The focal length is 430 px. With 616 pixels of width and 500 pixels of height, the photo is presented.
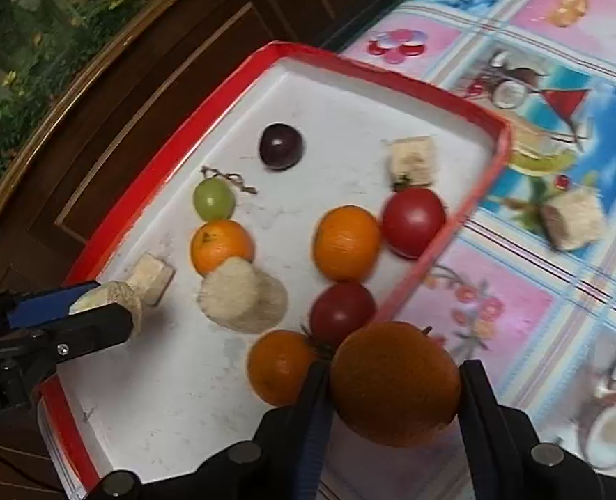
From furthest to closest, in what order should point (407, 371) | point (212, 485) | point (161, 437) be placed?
point (161, 437) → point (407, 371) → point (212, 485)

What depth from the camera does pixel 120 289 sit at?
0.200 metres

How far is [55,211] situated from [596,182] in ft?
3.067

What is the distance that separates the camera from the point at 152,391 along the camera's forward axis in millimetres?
231

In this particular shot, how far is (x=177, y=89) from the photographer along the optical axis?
88.7 cm

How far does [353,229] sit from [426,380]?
0.321ft

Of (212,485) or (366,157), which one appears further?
(366,157)

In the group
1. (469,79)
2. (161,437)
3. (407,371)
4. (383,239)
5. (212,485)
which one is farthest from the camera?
(469,79)

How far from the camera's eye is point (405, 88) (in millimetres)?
225

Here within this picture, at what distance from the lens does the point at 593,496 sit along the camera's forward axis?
5.2 centimetres

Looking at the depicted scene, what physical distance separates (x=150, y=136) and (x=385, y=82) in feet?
2.586

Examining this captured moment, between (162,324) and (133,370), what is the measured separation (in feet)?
0.117

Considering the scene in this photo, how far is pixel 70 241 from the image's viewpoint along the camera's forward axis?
0.855 meters

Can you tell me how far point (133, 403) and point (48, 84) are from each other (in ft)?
2.589

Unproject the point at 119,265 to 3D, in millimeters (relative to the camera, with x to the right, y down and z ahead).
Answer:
(-140, 10, 295)

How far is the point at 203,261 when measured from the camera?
0.221m

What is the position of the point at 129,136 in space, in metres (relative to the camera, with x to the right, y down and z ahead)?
(-0.397, -0.245, 0.860)

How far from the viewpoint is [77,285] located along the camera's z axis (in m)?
0.219

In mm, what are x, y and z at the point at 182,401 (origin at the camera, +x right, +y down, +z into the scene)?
(-72, 81, 219)

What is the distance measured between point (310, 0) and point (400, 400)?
1133 millimetres

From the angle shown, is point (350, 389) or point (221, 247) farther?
point (221, 247)

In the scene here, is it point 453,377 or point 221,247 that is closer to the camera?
point 453,377

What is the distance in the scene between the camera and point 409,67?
0.265 meters
